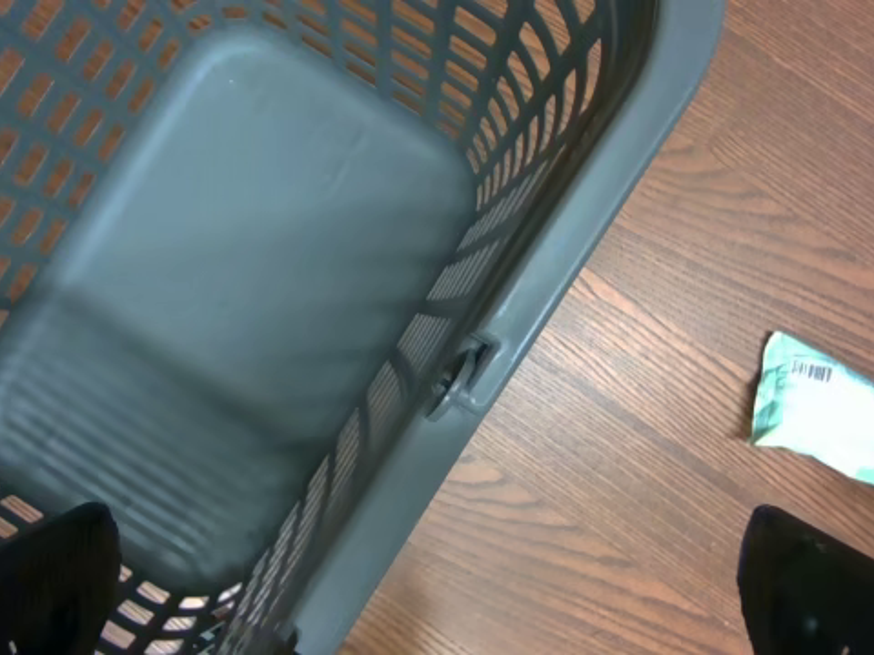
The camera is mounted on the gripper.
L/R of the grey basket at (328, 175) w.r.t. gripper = left
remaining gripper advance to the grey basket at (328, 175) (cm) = 35.2
